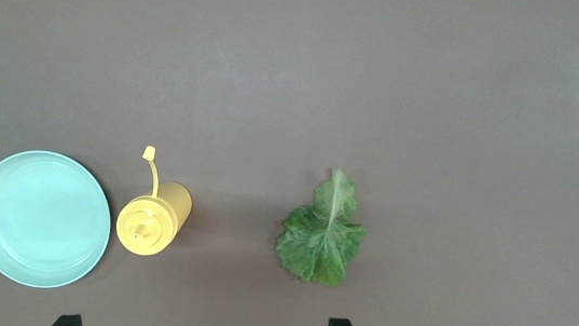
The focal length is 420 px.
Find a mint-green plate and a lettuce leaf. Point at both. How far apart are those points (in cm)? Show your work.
Mint-green plate: at (41, 207), depth ≈ 60.4 cm
Lettuce leaf: at (318, 240), depth ≈ 59.4 cm
Difference across the image ≈ 40.3 cm
Depth difference = 60.4 - 59.4 = 1.0 cm
Straight-line distance = √(difference across the image² + depth difference²) = √(40.3² + 1.0²) = 40.3 cm
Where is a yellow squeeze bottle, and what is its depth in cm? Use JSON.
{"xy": [153, 217], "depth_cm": 44.0}
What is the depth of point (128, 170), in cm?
60.6
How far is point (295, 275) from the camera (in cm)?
61.0
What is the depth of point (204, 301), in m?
0.62
